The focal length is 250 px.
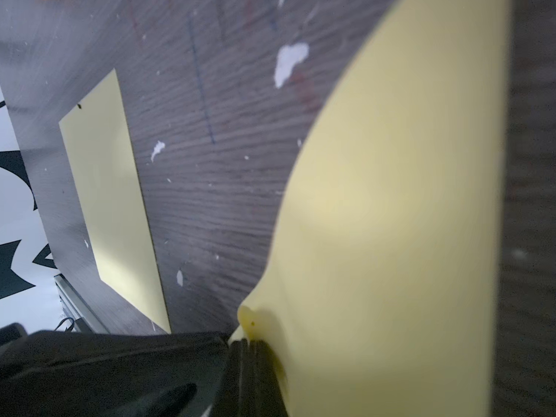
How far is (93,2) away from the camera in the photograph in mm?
116

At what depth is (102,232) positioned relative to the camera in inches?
7.66

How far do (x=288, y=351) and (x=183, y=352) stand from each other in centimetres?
3.8

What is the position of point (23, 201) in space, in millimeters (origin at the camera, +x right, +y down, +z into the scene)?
(-527, -14, 469)

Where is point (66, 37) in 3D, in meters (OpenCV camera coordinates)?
(-0.137, -0.104, 0.150)

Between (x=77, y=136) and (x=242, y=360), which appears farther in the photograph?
(x=77, y=136)

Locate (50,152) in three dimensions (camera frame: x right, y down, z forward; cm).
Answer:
(-25.7, -5.9, 25.9)

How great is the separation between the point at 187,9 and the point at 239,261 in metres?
0.080

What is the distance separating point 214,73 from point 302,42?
0.032m

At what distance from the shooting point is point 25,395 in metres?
0.065

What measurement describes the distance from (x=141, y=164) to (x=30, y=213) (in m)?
0.575

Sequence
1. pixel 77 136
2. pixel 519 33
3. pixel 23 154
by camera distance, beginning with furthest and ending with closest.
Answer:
pixel 23 154 > pixel 77 136 > pixel 519 33

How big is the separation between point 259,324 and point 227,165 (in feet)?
0.177

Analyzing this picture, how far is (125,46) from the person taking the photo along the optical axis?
0.350ft

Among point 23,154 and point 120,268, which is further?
point 23,154

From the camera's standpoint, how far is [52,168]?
0.271m

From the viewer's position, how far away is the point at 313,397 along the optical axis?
0.262ft

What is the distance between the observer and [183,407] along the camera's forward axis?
0.084m

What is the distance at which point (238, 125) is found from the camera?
76 mm

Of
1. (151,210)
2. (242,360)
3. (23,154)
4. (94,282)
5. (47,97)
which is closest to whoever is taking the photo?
(242,360)

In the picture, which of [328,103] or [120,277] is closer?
[328,103]

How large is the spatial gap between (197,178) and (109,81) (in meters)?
0.081

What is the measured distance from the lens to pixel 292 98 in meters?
0.063
